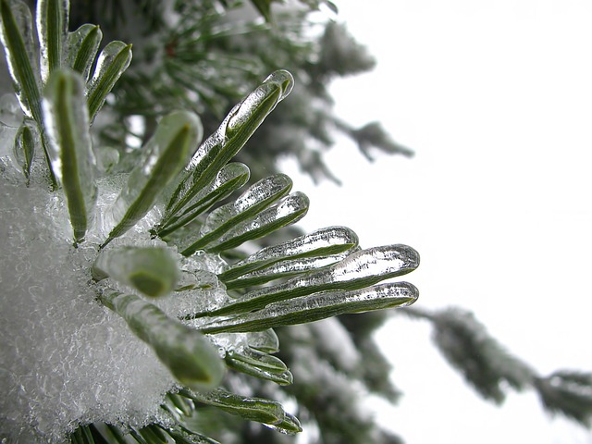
The overall length of the ice-coated pine needle @ column 332, row 277 works out to 3.0 centimetres.
